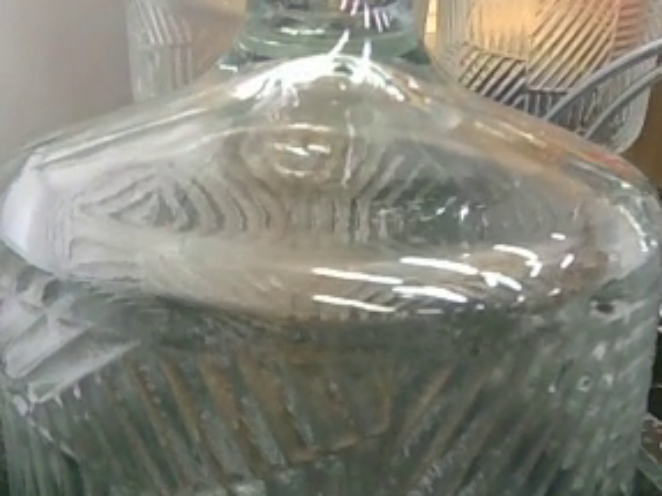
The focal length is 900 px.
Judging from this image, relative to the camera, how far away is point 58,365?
7.4 centimetres

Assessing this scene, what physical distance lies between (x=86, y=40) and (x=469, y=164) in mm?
542

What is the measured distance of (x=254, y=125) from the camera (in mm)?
76

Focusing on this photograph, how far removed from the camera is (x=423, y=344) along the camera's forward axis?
0.212 ft

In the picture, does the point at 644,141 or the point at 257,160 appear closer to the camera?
the point at 257,160

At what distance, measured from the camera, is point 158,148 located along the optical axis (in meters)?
0.078

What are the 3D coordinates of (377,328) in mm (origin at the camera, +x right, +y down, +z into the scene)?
(3, 6, 63)

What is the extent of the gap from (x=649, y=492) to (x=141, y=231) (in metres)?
0.062

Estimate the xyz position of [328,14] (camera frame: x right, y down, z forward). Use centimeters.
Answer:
(0.0, -2.0, 7.9)

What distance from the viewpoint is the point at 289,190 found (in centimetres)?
7.0

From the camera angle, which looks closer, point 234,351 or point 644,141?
point 234,351

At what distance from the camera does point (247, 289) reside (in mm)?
64

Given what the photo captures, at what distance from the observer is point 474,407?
0.222 ft

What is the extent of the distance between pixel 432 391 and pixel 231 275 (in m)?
0.017

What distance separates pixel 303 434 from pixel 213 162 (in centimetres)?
2.4

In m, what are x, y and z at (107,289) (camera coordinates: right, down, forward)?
(-0.017, 0.003, 0.068)

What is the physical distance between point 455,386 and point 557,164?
0.024m

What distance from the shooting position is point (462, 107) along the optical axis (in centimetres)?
8.0

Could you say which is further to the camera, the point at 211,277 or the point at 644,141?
the point at 644,141

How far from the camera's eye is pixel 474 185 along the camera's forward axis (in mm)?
72

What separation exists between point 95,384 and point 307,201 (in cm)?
2.2
